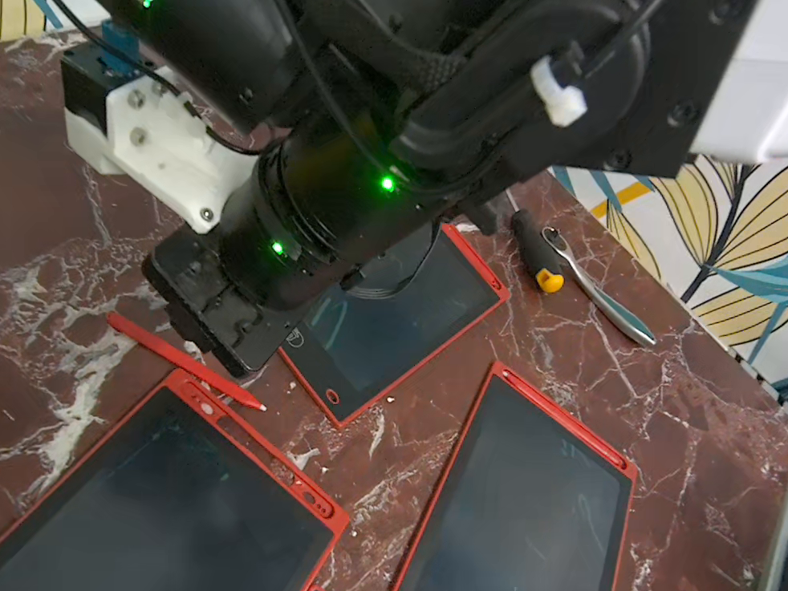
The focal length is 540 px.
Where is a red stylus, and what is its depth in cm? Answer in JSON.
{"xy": [123, 325], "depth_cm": 35.3}
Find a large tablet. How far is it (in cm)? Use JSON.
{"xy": [503, 588], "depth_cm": 35.5}
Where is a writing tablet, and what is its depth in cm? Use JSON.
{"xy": [359, 345], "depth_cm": 41.0}
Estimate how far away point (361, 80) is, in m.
0.156
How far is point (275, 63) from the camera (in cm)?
15.6
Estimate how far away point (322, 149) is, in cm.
18.0
